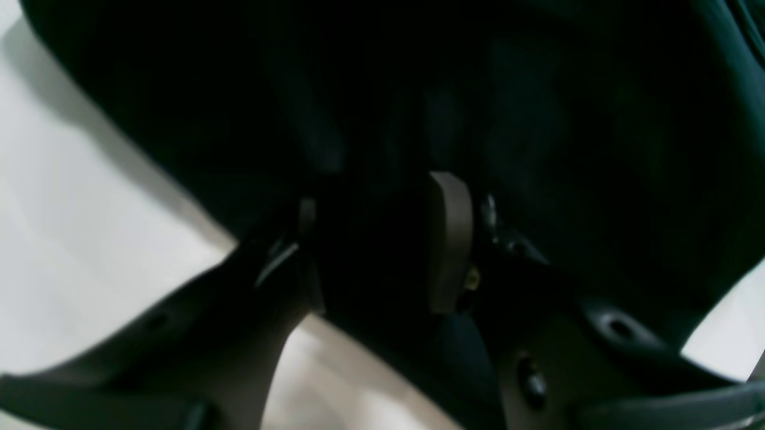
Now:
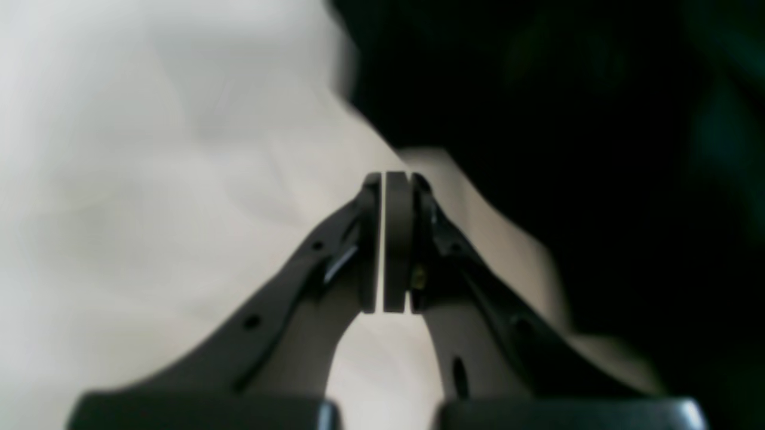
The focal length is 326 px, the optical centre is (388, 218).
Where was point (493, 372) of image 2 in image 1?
on the gripper
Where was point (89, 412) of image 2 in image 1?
on the gripper
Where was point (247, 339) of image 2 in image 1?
on the gripper
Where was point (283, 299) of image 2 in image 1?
on the gripper
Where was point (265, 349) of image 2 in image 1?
on the gripper
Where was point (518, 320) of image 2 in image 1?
on the gripper
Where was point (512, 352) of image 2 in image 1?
on the gripper
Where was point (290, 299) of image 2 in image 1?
on the gripper
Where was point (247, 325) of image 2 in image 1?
on the gripper
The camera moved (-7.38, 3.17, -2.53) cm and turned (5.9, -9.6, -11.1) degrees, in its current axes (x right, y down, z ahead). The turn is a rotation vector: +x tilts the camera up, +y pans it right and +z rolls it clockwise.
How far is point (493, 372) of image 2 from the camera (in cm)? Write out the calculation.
In image 1: it moves with the camera, so can't triangulate
Depth by eye ≈ 6.1 cm
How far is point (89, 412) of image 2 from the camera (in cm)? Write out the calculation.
In image 1: it moves with the camera, so can't triangulate
Depth by eye ≈ 4.0 cm
